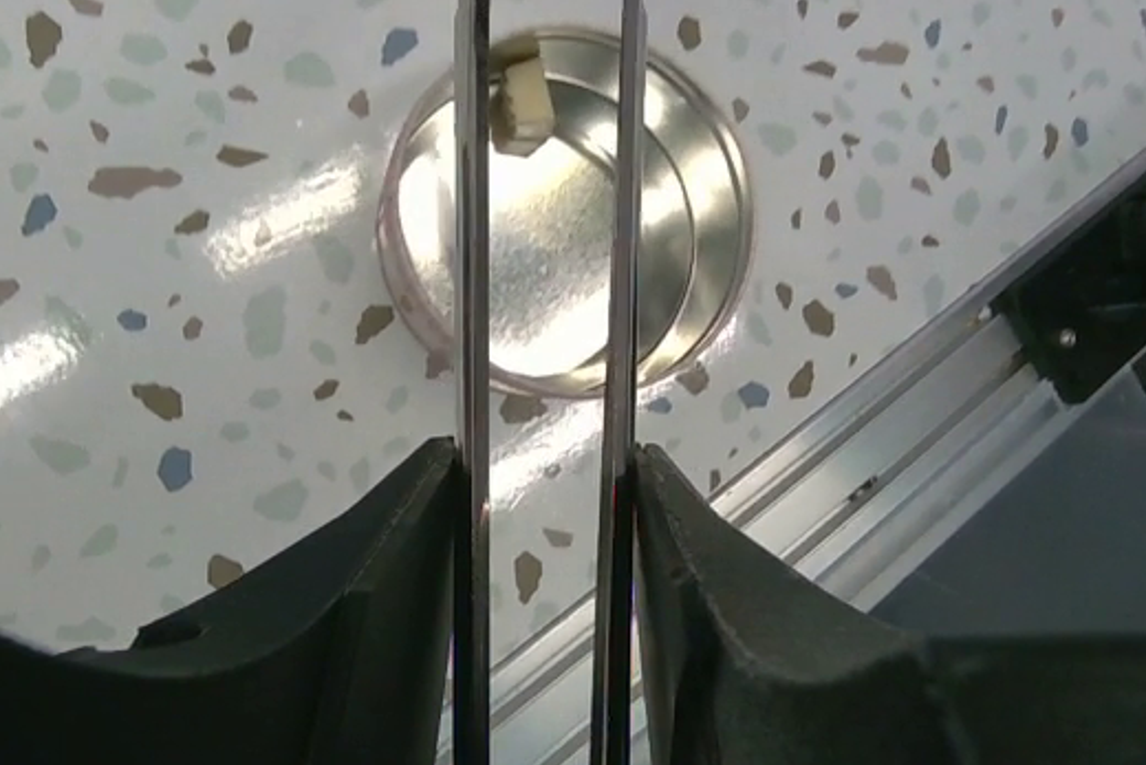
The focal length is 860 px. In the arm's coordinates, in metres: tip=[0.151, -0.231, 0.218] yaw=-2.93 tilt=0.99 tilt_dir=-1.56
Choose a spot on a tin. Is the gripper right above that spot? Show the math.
Tin: pixel (697, 254)
Where the gripper would land: (415, 434)
Error right in the picture ≈ 0.110 m
Error up in the picture ≈ 0.075 m
Picture right, in the arm's axes = (cos(yaw), sin(yaw)) = (cos(-2.93), sin(-2.93)) = (-0.978, -0.210)
Picture up, in the arm's axes = (-sin(yaw), cos(yaw)) = (0.210, -0.978)
Move = error right · picture right + error up · picture up = 0.110 · (-0.978, -0.210) + 0.075 · (0.210, -0.978) = (-0.092, -0.096) m
Goal = tip + move = (0.151, -0.231) + (-0.092, -0.096) = (0.059, -0.327) m
Length of the move = √((-0.092)² + (-0.096)²) = 0.133 m
Lined up (within 0.02 m)? 0.133 ≥ 0.02, so no
